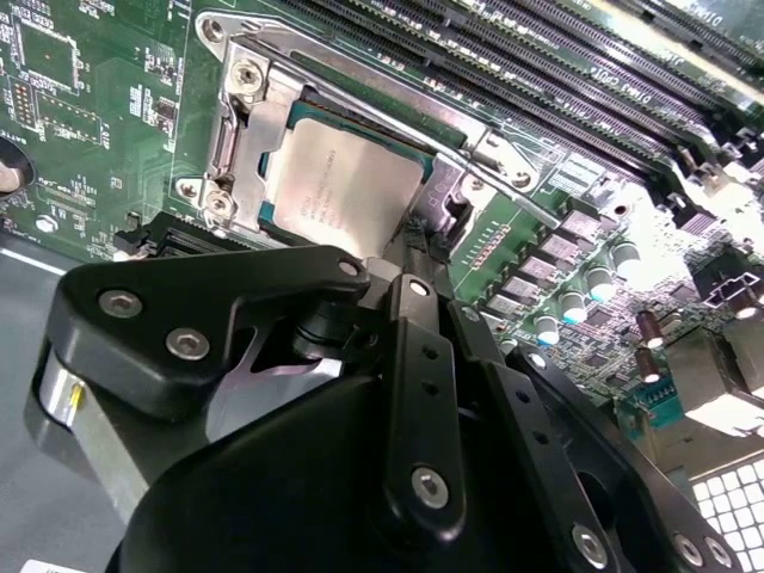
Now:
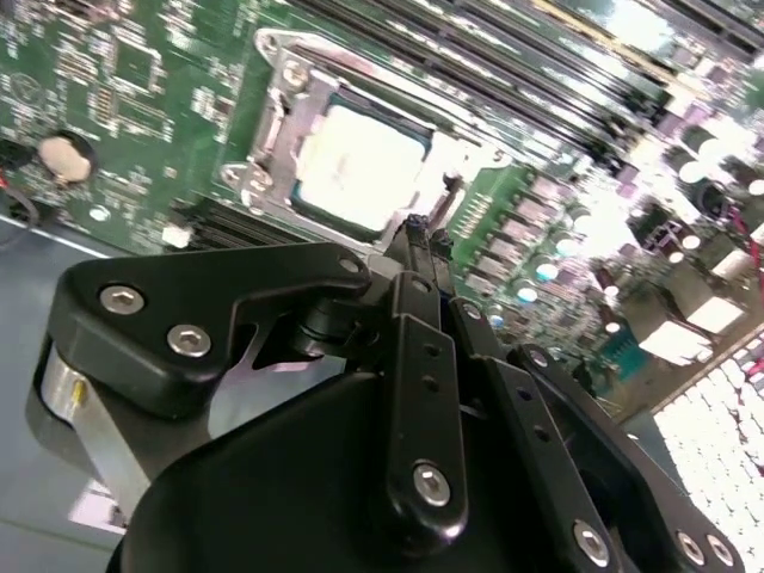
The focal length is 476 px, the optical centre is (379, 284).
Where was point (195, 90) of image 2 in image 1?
[128, 88]
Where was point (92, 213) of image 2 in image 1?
[38, 223]
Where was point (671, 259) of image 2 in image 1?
[740, 314]
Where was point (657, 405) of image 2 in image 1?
[699, 474]
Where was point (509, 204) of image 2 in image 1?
[532, 235]
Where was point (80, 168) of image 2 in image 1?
[9, 179]
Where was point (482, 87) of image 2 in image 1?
[502, 95]
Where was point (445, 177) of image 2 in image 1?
[451, 202]
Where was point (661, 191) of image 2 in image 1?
[739, 229]
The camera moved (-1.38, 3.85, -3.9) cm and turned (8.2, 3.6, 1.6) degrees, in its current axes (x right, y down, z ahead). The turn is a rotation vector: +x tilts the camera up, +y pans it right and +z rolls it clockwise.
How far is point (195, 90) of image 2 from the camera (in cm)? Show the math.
Match in image 1: (128, 88)
Lens distortion: small
With the camera's turn undone = (128, 88) rotated by (-8.2, -3.6, -1.6) degrees = (97, 166)
Shift in x = 97 - 195 = -98 px
Pixels from centre = 97 - 379 = -282 px
Depth = (focal length * move right - pixels from centre * move ahead) / shift = (476 * (-1.38) - (-282) * (-3.9)) / (-98) = (-656.88 - 1099.8) / (-98) = -1756.68 / (-98) = 17.9 cm
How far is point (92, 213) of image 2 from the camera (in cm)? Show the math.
Match in image 1: (38, 223)
Lens distortion: small
With the camera's turn undone = (38, 223) rotated by (-8.2, -3.6, -1.6) degrees = (-8, 301)
Shift in x = -8 - 92 = -100 px
Pixels from centre = -8 - 379 = -387 px
Depth = (focal length * move right - pixels from centre * move ahead) / shift = (476 * (-1.38) - (-387) * (-3.9)) / (-100) = (-656.88 - 1509.3) / (-100) = -2166.18 / (-100) = 21.7 cm
